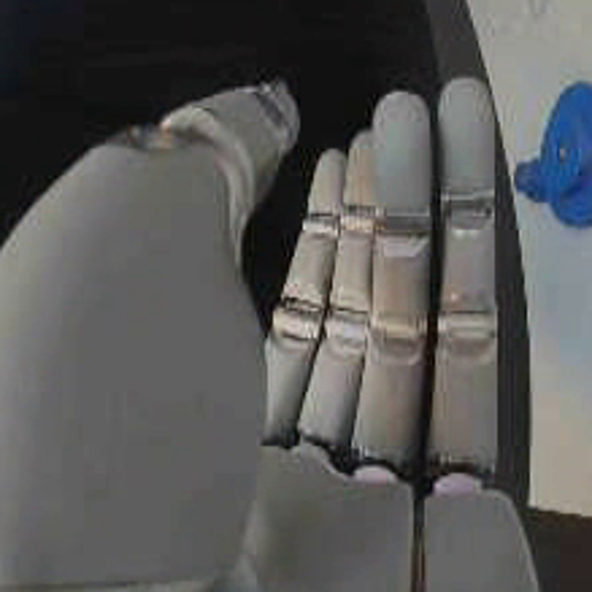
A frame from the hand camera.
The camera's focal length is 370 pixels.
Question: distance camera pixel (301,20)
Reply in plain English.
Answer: Relative to the camera, pixel (301,20) sits at a depth of 0.833 m.

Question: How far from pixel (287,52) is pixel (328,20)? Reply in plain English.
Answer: As the crow flies, pixel (328,20) to pixel (287,52) is 0.137 m.

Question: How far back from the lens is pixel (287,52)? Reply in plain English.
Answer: Along the camera's viewing axis, pixel (287,52) is 0.813 m out.

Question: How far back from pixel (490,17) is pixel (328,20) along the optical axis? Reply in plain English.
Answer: The depth gap between pixel (490,17) and the farther pixel (328,20) is 0.544 m.

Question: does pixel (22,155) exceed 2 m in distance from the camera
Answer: no

